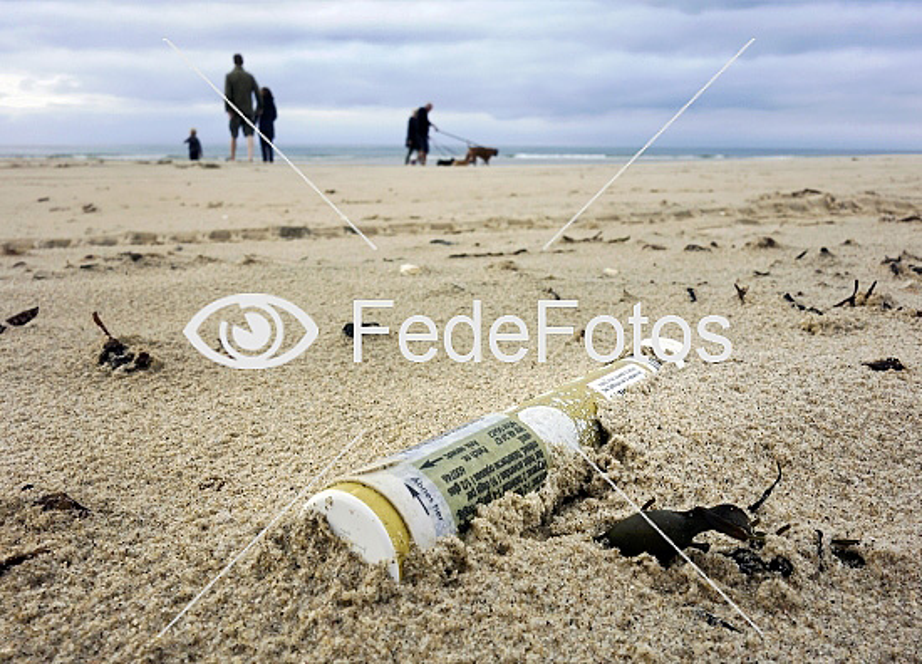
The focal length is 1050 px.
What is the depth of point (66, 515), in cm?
30.7
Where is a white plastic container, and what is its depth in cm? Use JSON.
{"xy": [466, 468], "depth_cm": 29.4}
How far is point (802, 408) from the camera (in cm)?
35.5
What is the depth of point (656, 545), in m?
0.29
